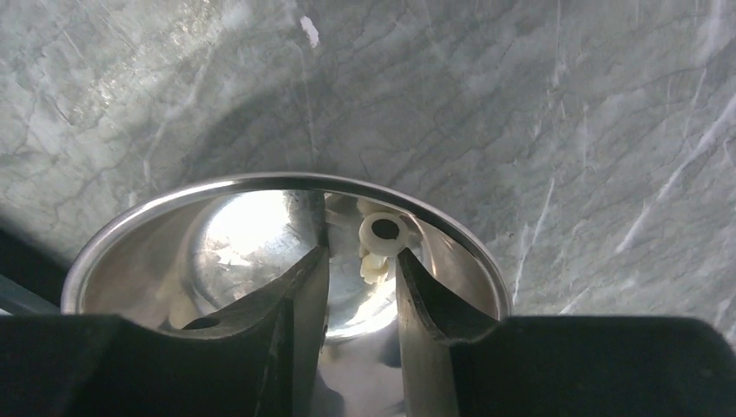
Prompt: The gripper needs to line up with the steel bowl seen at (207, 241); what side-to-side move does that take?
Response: Approximately 5.6 centimeters left.

